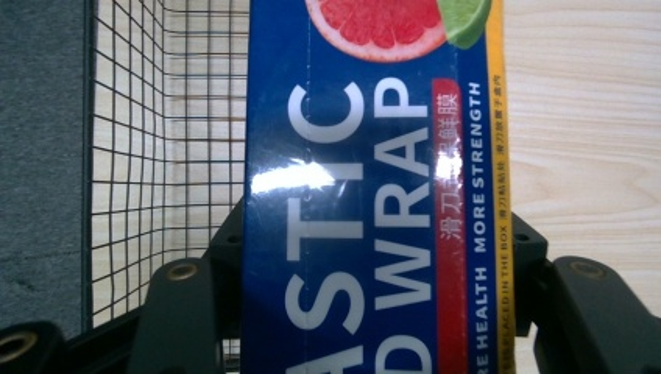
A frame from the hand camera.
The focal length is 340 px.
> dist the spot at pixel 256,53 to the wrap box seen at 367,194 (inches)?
roughly 1.5 inches
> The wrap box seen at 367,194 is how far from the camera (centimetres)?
roughly 6.9 centimetres
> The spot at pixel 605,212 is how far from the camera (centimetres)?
roughly 23.0 centimetres
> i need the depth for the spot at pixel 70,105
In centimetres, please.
roughly 83.1 centimetres
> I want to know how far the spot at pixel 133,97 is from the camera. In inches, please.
roughly 7.8 inches
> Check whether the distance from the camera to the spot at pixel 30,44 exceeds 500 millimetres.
yes
